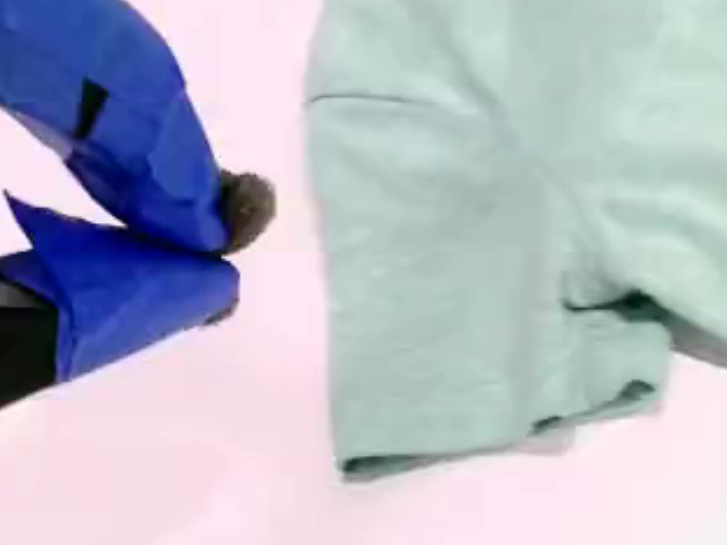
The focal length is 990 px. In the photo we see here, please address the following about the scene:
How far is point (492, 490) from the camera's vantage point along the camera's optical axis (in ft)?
0.593

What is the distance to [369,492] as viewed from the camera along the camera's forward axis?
19.2 cm

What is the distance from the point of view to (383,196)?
210mm

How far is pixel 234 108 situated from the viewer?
242mm

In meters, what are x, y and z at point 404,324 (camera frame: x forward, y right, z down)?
(0.200, 0.008, 0.012)

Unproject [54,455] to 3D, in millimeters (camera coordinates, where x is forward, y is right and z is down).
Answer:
(234, -74, 48)

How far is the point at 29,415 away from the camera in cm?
24.3

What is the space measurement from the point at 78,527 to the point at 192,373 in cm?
4.7

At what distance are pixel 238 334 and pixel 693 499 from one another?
101 mm

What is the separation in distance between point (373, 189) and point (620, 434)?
75mm

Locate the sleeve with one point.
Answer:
(492,303)

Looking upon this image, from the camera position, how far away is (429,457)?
0.190m

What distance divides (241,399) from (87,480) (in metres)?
0.046

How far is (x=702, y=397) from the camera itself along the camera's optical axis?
170mm

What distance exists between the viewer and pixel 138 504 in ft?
0.715
